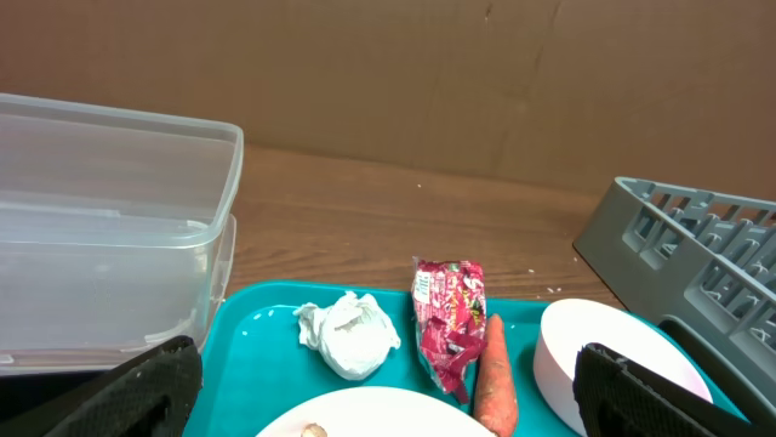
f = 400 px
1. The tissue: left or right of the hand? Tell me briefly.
Left for the tissue.
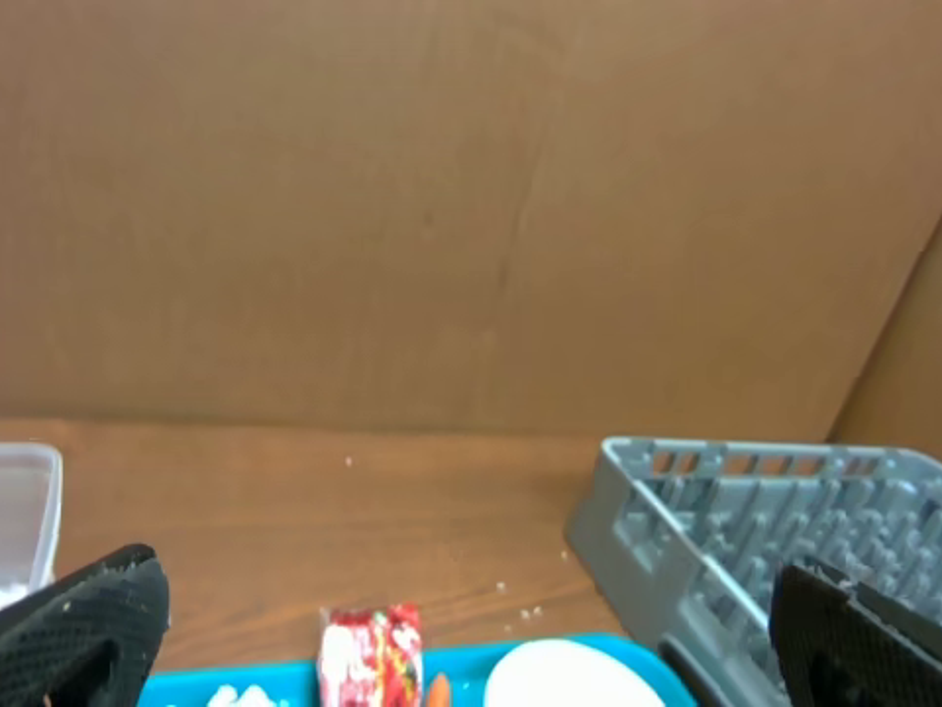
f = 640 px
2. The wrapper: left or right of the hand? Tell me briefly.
Left for the wrapper.
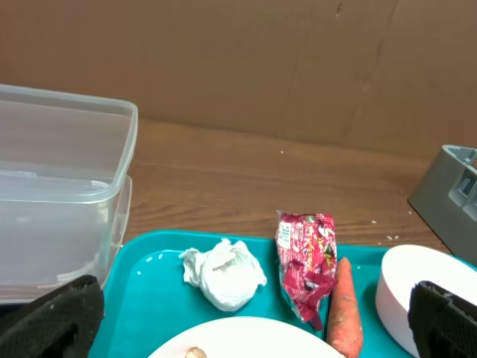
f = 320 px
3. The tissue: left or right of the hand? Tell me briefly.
Left for the tissue.
